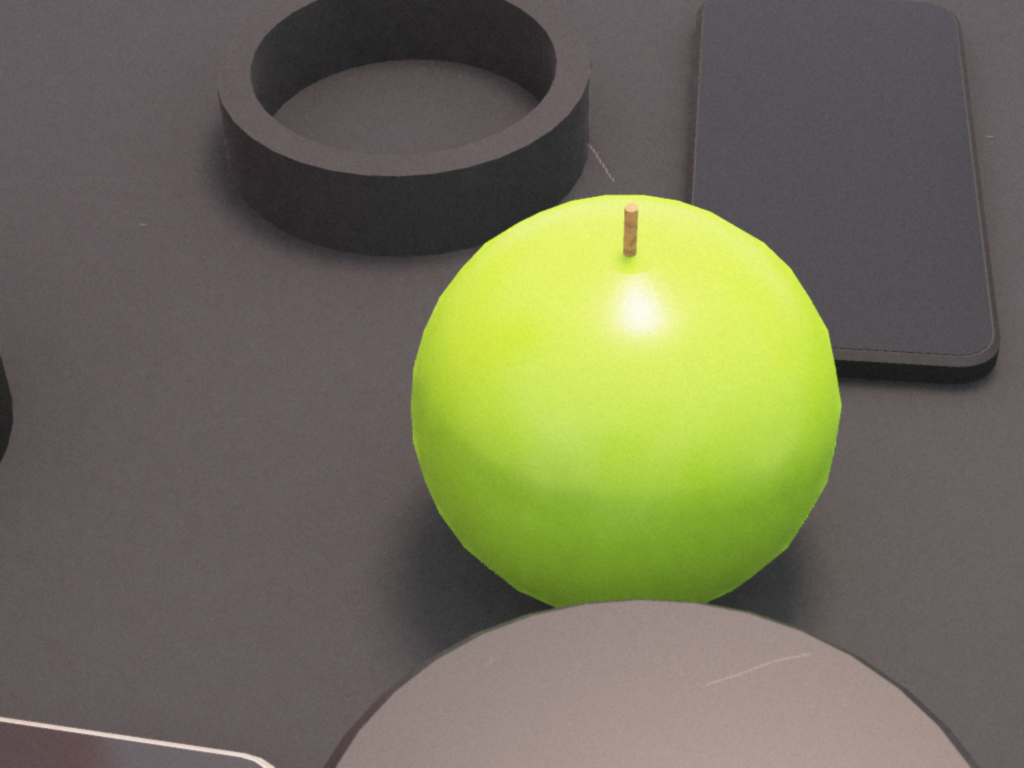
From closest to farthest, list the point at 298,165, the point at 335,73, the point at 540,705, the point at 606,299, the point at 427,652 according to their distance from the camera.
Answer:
the point at 540,705
the point at 606,299
the point at 427,652
the point at 298,165
the point at 335,73

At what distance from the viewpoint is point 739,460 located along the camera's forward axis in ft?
1.075

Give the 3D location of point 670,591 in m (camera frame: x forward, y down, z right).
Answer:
(0.341, 0.037, 0.028)

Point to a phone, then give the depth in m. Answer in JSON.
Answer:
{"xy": [853, 173], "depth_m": 0.463}

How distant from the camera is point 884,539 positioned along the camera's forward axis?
38.7 cm

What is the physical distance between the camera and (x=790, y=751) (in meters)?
0.198

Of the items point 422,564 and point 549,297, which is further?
point 422,564

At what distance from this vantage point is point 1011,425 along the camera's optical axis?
1.346ft

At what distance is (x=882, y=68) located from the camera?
495 mm

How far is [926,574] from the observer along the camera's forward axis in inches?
14.95

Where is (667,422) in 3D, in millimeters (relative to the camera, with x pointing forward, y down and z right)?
(323, 7, 26)

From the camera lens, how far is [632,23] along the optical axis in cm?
52.8

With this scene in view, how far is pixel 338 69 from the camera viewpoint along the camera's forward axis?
0.511 meters

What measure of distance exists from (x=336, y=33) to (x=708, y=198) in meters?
0.116

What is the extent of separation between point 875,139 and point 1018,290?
0.056 metres

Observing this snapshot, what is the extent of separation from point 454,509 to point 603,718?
0.482ft

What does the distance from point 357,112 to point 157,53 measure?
0.063 m

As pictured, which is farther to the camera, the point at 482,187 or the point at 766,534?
the point at 482,187
